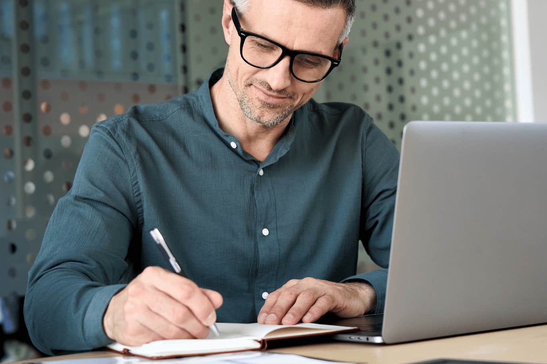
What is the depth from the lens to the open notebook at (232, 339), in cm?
91.9
